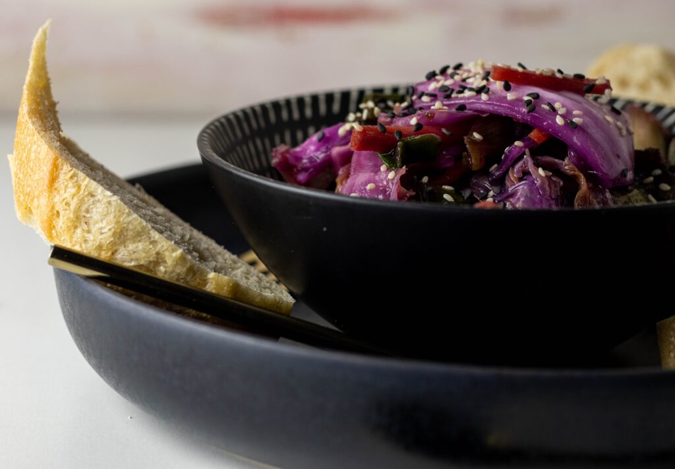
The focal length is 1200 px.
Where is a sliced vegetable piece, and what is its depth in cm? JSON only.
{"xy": [550, 81], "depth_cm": 33.9}
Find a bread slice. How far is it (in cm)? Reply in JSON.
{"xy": [112, 206], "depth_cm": 32.3}
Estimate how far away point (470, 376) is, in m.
0.26
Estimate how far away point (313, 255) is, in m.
0.32
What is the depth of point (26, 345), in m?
0.38
